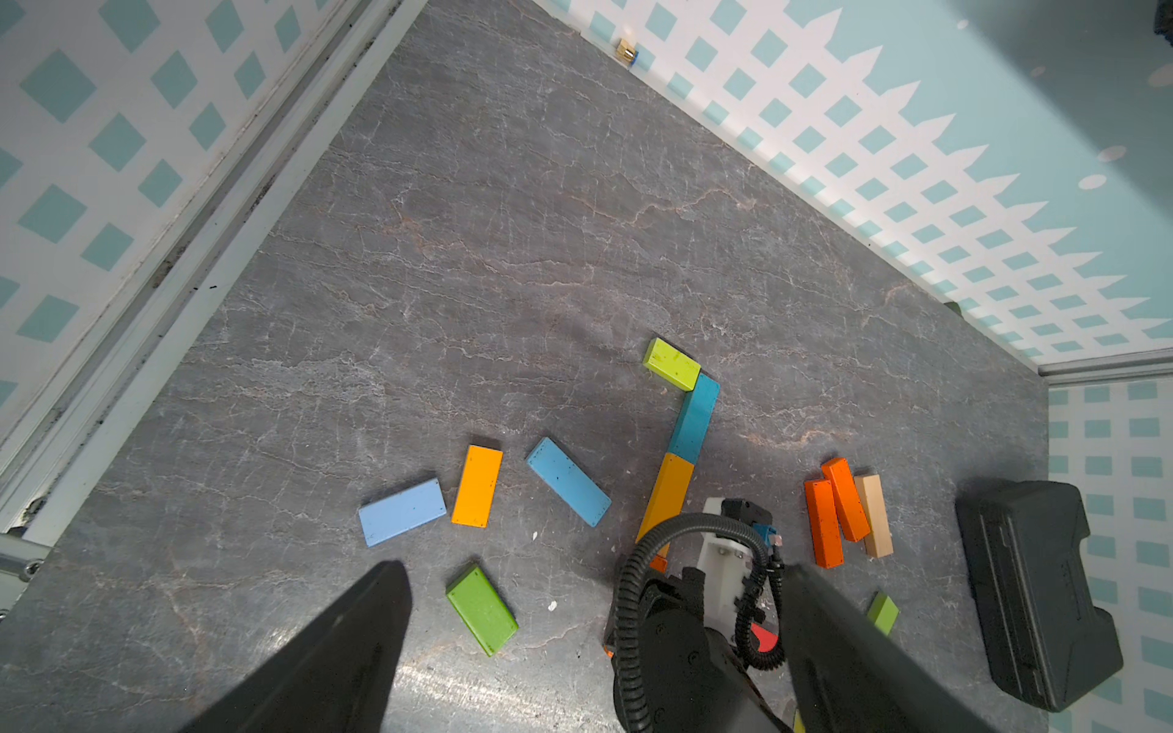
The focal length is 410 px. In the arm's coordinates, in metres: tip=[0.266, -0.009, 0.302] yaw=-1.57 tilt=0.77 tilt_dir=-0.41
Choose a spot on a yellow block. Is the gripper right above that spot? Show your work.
Yellow block: at (482, 464)
Where the gripper would land: (473, 492)
Gap right in the image: about 0.007 m
Gap up in the image: about 0.021 m
Image right, in the arm's axes = (cos(yaw), sin(yaw)) = (cos(-1.57), sin(-1.57)) = (0.001, -1.000)
Image up, in the arm's axes = (-sin(yaw), cos(yaw)) = (1.000, 0.001)
Move = gap right * image right + gap up * image up = 0.007 * (0.001, -1.000) + 0.021 * (1.000, 0.001) = (0.021, -0.007) m
New position = tip + move = (0.266, -0.009) + (0.021, -0.007) = (0.287, -0.016) m
Distance to move = sqrt(0.021^2 + (-0.007)^2) = 0.022 m
Lined up (within 0.02 m)? 0.022 >= 0.02, so no
